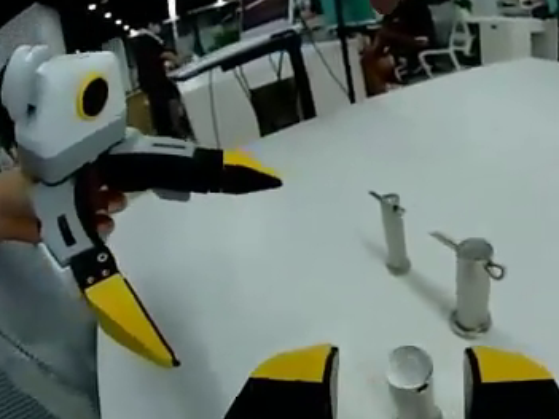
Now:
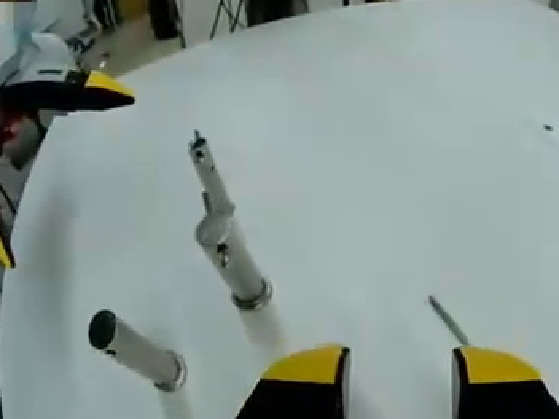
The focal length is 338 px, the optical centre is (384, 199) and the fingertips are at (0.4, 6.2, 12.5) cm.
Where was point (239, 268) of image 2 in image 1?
[471, 303]
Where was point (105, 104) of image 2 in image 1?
[245, 187]
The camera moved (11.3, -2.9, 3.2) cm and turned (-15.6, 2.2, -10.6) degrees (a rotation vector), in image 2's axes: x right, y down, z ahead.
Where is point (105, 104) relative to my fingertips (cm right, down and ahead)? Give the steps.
Same point in image 1: (245, 187)
Lens distortion: too large to triangulate
Depth ≈ 18.6 cm
Right of the camera ≈ -21.5 cm
Down from the camera ≈ -7.4 cm
From the fingertips = (right, down, depth) - fingertips = (-21.5, -7.4, 18.6) - (0.4, 6.2, 12.5) = (-21.9, -13.6, 6.1) cm
Is that point where the fingertips would close? no
